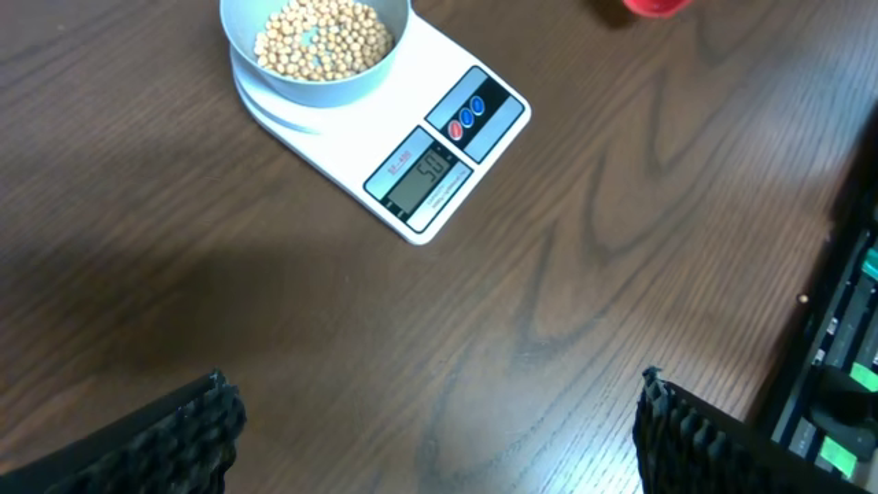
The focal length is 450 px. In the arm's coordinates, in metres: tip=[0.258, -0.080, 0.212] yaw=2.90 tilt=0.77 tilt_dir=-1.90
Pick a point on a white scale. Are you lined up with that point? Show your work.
White scale: pixel (379, 143)
Where the gripper would land if lowered vertically: (409, 394)
Error right in the picture ~ -0.029 m
Error up in the picture ~ 0.177 m
Picture right, in the arm's axes = (cos(yaw), sin(yaw)) = (cos(2.90), sin(2.90)) = (-0.971, 0.239)
Picture up, in the arm's axes = (-sin(yaw), cos(yaw)) = (-0.239, -0.971)
Move = error right * picture right + error up * picture up = -0.029 * (-0.971, 0.239) + 0.177 * (-0.239, -0.971) = (-0.014, -0.179) m
Goal = tip + move = (0.258, -0.080) + (-0.014, -0.179) = (0.244, -0.259) m
Distance to move = sqrt((-0.014)**2 + (-0.179)**2) = 0.180 m
Lined up (within 0.02 m)? 0.180 >= 0.02, so no
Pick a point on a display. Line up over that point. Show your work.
Display: pixel (431, 166)
Where the gripper would land if lowered vertically: (409, 394)
Error right in the picture ~ 0.010 m
Error up in the picture ~ 0.163 m
Picture right, in the arm's axes = (cos(yaw), sin(yaw)) = (cos(2.90), sin(2.90)) = (-0.971, 0.239)
Picture up, in the arm's axes = (-sin(yaw), cos(yaw)) = (-0.239, -0.971)
Move = error right * picture right + error up * picture up = 0.010 * (-0.971, 0.239) + 0.163 * (-0.239, -0.971) = (-0.049, -0.156) m
Goal = tip + move = (0.258, -0.080) + (-0.049, -0.156) = (0.209, -0.236) m
Distance to move = sqrt((-0.049)**2 + (-0.156)**2) = 0.164 m
Lined up before moving (within 0.02 m)? 0.164 >= 0.02, so no
